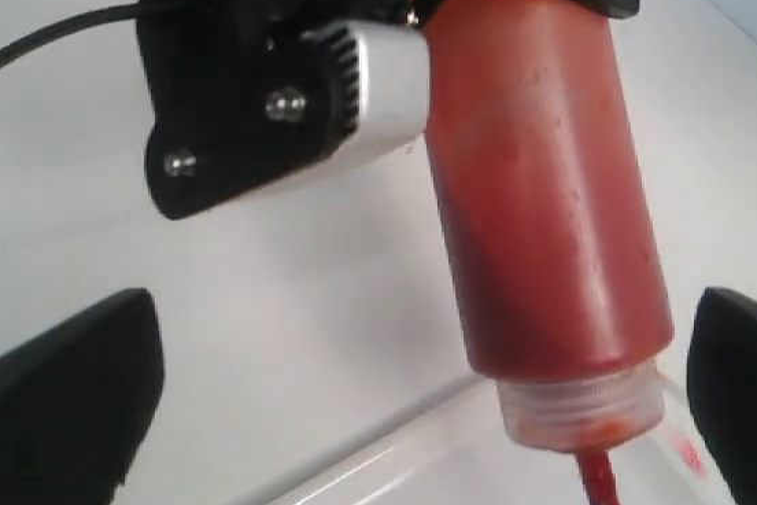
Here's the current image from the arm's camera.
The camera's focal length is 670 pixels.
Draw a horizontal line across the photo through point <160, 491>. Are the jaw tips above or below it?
above
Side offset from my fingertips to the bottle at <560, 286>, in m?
right: 0.032 m
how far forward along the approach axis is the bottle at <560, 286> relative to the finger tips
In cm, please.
approximately 3.4 cm
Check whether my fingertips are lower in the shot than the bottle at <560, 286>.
yes
